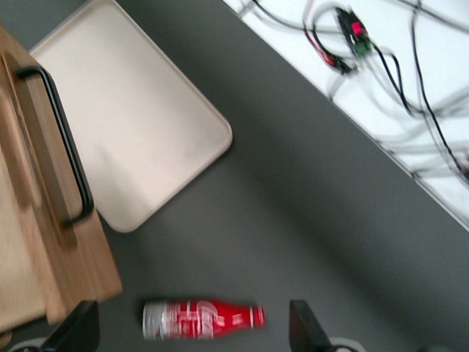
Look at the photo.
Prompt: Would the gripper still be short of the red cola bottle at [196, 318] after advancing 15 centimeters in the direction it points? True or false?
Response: true

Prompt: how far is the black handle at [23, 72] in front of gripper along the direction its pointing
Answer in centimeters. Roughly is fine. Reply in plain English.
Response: Ignoring sideways offset, the black handle at [23, 72] is ahead of the fingertips along the tool axis by 17 centimeters.

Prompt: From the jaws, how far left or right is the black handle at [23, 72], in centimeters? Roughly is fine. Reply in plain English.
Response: The side-to-side move that centers the gripper on the black handle at [23, 72] is 17 centimeters left.

